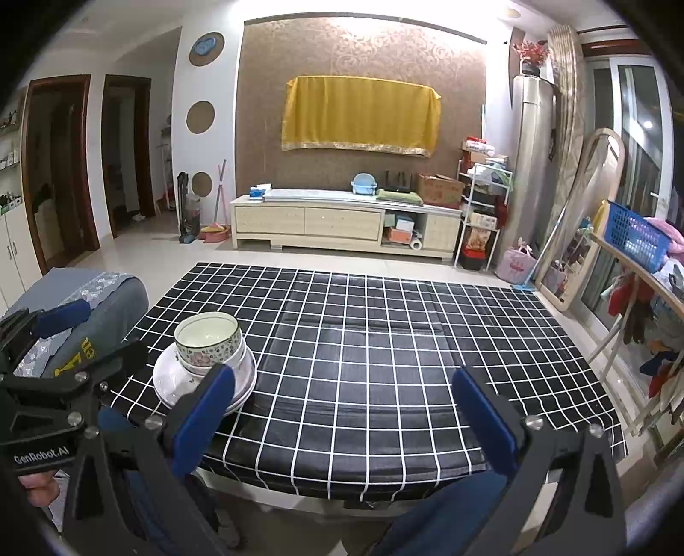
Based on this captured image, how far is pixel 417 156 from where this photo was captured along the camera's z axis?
6.041ft

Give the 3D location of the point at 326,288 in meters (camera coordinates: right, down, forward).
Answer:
(-0.045, -0.007, 0.699)

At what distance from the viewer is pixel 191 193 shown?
198.8 centimetres

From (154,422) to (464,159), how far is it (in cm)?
226.7

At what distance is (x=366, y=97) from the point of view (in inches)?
62.27

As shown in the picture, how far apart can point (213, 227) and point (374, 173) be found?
1.454 m

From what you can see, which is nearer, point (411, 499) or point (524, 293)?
point (411, 499)

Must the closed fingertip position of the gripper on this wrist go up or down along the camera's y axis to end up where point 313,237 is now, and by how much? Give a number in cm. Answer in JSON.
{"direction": "up", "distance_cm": 42.9}

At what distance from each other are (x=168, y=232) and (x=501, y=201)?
3.106m

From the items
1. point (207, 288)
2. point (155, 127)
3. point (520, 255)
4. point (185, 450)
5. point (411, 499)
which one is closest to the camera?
point (185, 450)

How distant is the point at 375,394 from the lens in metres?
0.416

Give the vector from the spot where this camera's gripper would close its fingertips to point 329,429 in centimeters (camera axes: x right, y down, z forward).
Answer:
(-2.1, 17.0, 22.2)

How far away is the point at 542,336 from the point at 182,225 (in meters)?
2.607

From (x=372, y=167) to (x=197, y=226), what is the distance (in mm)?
1622

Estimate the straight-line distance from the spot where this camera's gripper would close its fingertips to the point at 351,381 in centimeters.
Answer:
33.1

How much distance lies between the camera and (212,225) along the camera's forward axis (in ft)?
6.976

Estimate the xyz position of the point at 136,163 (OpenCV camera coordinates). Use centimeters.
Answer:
(-282.9, -174.0, 241.7)

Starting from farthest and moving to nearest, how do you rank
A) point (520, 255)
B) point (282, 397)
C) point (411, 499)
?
point (520, 255)
point (282, 397)
point (411, 499)

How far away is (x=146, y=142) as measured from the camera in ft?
7.499

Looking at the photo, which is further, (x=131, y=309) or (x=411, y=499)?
(x=131, y=309)

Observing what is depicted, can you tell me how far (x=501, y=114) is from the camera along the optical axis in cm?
153.9

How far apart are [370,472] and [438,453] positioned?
10.7 centimetres

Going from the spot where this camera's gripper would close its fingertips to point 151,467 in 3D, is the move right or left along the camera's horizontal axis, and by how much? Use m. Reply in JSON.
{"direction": "left", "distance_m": 0.054}

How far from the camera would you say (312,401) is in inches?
15.54

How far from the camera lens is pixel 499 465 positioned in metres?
0.065

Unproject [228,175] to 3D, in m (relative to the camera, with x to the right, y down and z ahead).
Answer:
(-0.979, -0.982, 1.934)
